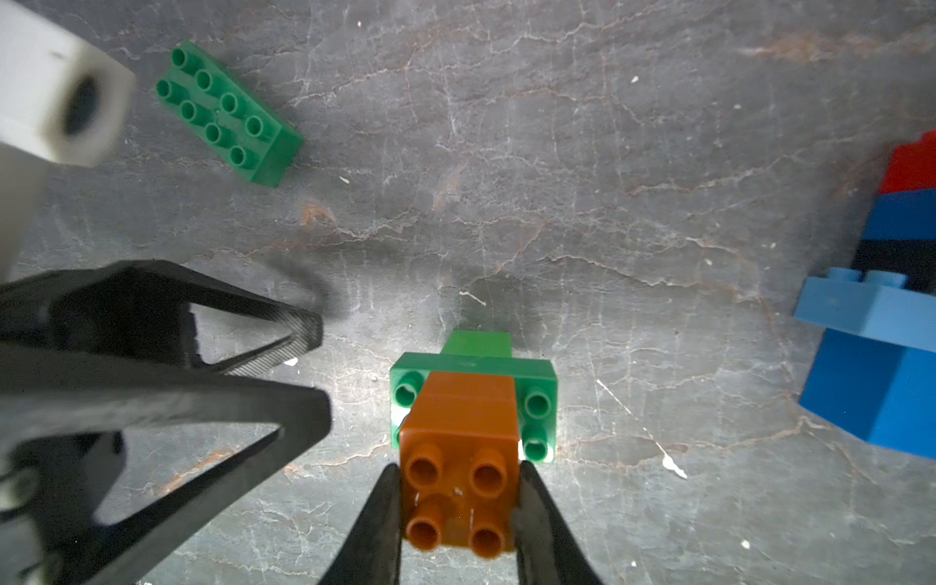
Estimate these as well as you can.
**Please report the distance between the fingertips and the loose green oblong brick @ (228, 114). Measure in metres.**
around 0.183 metres

